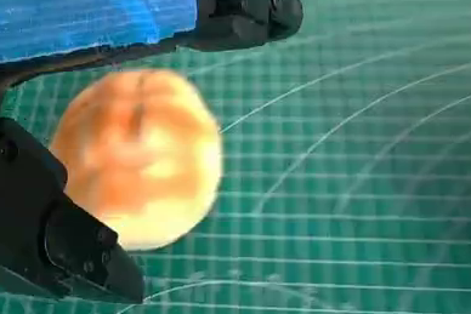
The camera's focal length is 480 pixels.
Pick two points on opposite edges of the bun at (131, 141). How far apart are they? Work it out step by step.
Actual size: about 7.6 cm
Opposite edges: (82, 91), (205, 215)
Size in the image = sqrt((205 - 82)^2 + (215 - 91)^2) = 175 px
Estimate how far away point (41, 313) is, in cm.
20.0
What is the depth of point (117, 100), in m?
0.20
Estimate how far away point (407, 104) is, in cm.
23.2
